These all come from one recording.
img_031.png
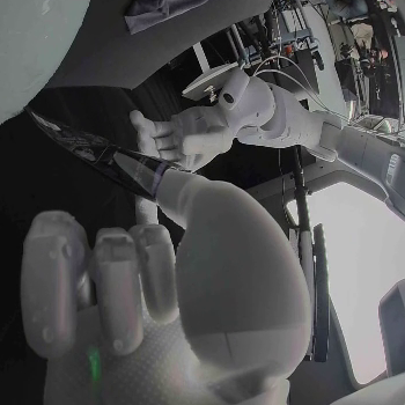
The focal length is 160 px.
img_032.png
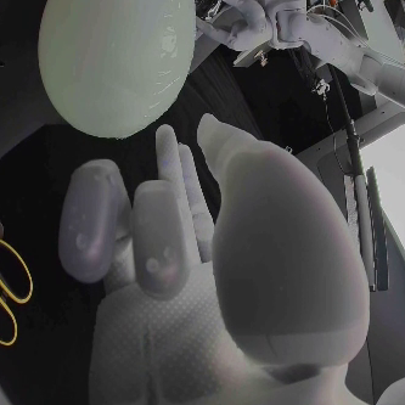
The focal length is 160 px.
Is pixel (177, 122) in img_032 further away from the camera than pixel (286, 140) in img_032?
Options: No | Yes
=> No
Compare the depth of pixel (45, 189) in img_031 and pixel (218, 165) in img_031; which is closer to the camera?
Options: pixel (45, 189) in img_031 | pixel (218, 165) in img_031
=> pixel (45, 189) in img_031
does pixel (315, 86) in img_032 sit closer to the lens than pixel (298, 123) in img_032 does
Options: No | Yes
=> Yes
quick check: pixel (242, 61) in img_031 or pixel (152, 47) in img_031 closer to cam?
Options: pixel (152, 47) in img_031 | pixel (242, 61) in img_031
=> pixel (152, 47) in img_031
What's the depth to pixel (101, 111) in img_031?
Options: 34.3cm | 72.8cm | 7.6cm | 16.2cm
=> 72.8cm
